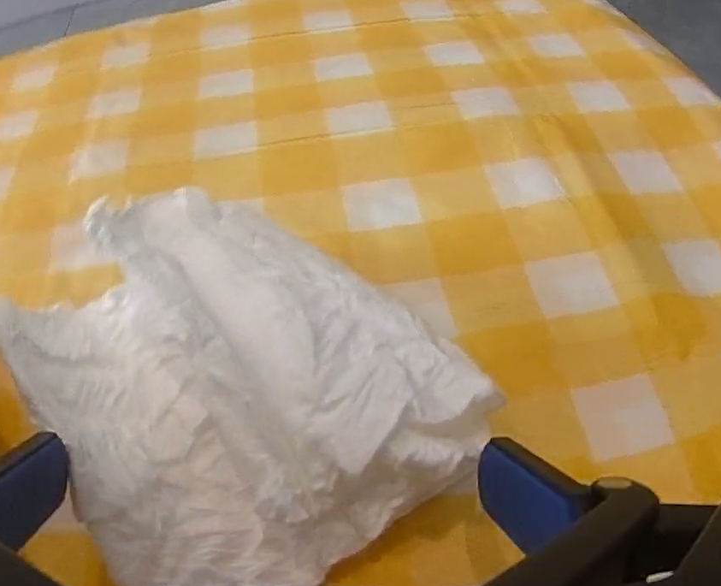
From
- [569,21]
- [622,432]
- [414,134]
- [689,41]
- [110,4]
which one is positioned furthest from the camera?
[110,4]

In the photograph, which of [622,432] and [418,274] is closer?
[622,432]

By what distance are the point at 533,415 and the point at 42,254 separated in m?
0.20

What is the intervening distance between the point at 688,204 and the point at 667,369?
0.09 metres

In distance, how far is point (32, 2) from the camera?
1.23 metres

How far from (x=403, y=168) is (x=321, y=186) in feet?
0.12

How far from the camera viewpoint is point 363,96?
300 mm

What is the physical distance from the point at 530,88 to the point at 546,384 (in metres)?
0.17

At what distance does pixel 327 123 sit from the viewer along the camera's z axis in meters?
0.29

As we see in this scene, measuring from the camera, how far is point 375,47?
0.33 metres

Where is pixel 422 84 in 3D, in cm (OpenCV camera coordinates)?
(3.2, -10.2, 30.5)

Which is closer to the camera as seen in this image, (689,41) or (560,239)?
(560,239)

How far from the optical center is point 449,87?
0.989 ft

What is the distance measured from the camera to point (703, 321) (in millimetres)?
211

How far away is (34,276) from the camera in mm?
235

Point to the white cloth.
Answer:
(251,398)

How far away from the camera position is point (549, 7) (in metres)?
0.35

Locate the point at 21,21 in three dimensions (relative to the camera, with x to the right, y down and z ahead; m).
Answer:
(-0.775, -0.645, 1.252)
